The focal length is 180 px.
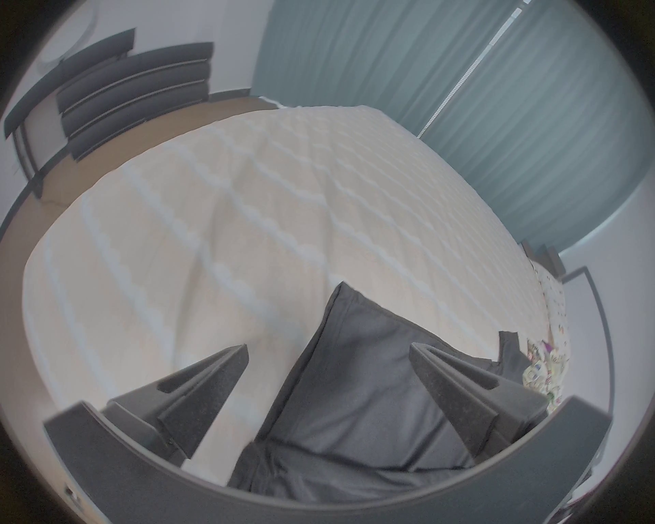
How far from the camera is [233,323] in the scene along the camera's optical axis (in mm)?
137

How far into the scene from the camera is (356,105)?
1.106 metres

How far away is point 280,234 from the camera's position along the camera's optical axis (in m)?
0.197

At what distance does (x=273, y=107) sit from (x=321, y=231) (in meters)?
1.897

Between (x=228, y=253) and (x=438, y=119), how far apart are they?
1.515 metres

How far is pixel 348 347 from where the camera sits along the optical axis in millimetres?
155

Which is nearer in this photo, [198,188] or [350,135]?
[198,188]

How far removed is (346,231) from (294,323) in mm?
137

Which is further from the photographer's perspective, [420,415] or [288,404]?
[420,415]

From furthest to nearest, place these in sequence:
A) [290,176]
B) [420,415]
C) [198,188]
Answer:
[290,176], [198,188], [420,415]

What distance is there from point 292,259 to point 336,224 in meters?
0.083

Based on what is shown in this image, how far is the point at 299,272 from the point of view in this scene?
0.182 metres

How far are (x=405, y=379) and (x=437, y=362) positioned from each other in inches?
5.06

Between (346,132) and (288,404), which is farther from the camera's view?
(346,132)

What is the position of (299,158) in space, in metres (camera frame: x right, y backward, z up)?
(-0.047, -0.284, 0.184)

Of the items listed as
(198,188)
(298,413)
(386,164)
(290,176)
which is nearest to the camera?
(298,413)

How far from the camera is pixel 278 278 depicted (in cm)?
17.1

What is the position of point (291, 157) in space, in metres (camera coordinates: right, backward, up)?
(-0.061, -0.277, 0.181)

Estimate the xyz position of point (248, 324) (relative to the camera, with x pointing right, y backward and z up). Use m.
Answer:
(-0.067, -0.142, -0.054)

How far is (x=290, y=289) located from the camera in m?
0.169

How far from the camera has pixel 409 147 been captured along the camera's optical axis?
608 millimetres

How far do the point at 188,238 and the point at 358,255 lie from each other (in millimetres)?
195

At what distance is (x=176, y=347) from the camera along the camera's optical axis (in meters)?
0.106
